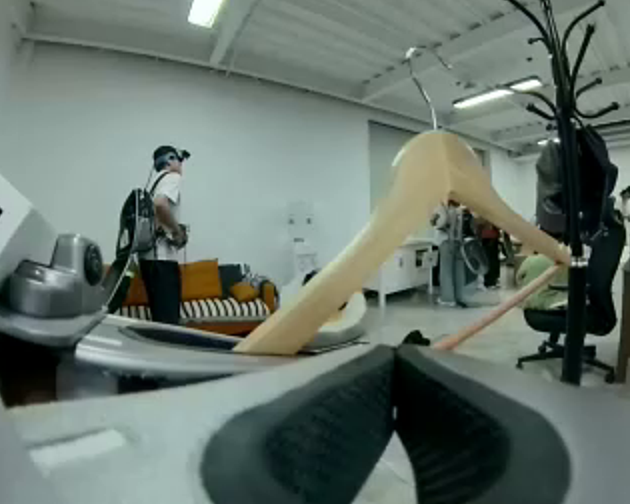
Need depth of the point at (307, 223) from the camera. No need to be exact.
I'd say 139 inches.
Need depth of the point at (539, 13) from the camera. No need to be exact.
I'd say 60 inches.
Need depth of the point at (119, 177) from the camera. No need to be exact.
I'd say 113 inches.
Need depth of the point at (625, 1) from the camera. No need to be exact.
I'd say 44 inches.
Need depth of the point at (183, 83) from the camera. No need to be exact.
I'd say 117 inches.
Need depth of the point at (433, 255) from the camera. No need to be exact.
I'd say 154 inches.
